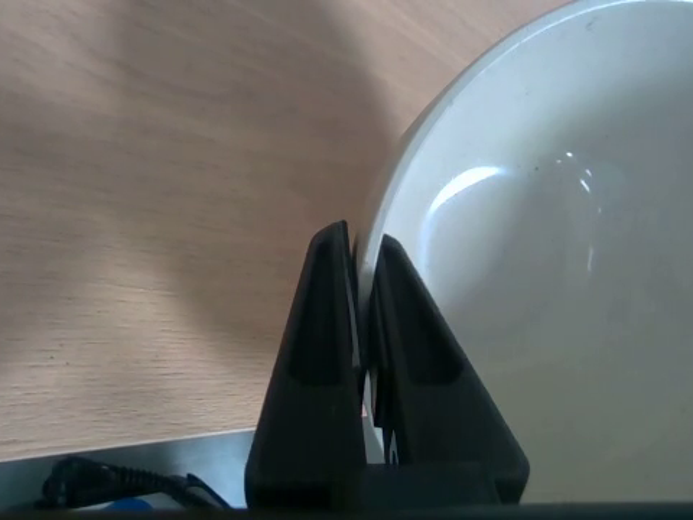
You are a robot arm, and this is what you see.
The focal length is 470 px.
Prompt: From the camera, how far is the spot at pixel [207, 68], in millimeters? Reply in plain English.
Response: The distance from the camera to the spot at pixel [207, 68] is 150 mm.

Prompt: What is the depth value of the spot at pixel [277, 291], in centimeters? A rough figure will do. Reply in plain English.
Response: In camera coordinates, the spot at pixel [277, 291] has a depth of 16 cm.

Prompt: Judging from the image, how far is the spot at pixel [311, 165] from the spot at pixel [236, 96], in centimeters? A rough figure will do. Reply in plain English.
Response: distance from the spot at pixel [311, 165] to the spot at pixel [236, 96] is roughly 4 cm

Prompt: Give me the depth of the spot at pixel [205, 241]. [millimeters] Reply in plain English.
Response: The spot at pixel [205, 241] sits 139 mm from the camera.

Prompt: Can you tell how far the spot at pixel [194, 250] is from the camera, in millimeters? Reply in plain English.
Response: The range from the camera to the spot at pixel [194, 250] is 136 mm.

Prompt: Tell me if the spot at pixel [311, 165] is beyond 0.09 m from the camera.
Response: Yes.

